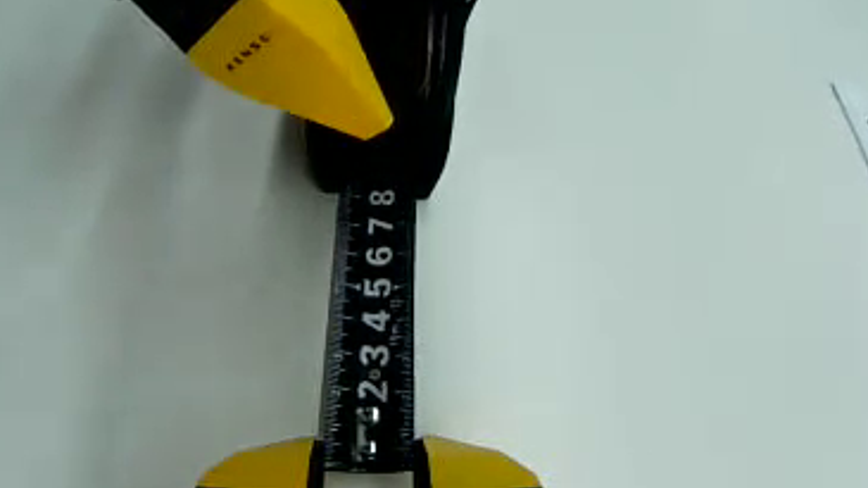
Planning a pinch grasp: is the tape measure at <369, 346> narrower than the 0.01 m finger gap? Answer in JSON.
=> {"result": false}
